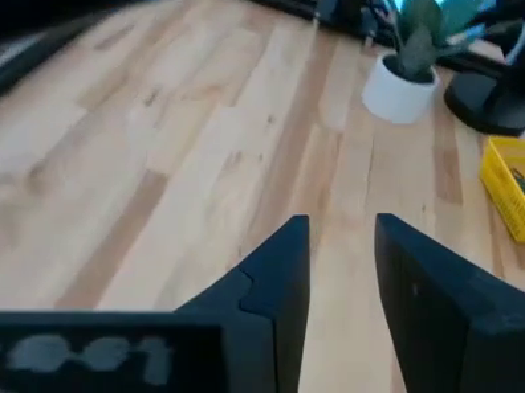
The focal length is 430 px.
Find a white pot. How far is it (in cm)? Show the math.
Pixel: (398, 99)
Endpoints: (368, 81), (430, 103)
Span in the image = sqrt((430 - 368)**2 + (103 - 81)**2) = 66 px
Actual span ~ 10.0 cm
Depth = focal length * actual span / span in the image = 430 * 10.0 / 66 = 65.2 cm
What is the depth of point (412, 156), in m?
0.61
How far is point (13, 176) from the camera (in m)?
0.42
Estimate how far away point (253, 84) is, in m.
0.64
